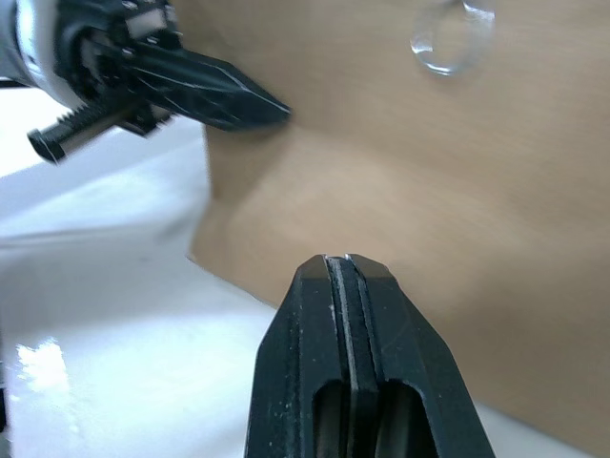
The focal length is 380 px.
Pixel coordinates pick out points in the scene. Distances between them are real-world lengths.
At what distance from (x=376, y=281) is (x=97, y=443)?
0.506 ft

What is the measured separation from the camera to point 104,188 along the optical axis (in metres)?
0.285

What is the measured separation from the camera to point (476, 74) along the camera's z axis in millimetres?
103

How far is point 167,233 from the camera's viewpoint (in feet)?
0.780

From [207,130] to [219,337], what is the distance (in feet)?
0.332

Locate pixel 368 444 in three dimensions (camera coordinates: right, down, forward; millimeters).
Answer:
(11, 36, 62)

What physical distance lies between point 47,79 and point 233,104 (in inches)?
3.81

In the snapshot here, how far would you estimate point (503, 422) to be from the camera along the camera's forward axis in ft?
0.394

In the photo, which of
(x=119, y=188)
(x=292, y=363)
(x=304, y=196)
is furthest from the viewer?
(x=119, y=188)

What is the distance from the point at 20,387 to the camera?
0.181 m

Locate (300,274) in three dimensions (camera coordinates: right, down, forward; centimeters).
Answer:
(0.0, 1.0, 7.9)

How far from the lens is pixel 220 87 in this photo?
15.5 cm

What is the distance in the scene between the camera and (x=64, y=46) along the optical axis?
166 millimetres

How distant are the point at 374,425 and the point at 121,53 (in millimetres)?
172

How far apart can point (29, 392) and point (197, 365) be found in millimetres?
85

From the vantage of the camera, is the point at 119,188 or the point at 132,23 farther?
the point at 119,188

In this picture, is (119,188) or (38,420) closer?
(38,420)

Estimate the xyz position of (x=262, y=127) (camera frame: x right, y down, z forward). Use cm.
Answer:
(-1.6, -4.4, 16.2)

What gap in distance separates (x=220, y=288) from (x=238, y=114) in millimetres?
91

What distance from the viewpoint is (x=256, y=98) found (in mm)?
153

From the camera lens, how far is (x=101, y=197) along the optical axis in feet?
0.914

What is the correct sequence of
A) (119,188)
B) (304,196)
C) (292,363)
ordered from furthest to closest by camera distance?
(119,188) > (304,196) > (292,363)
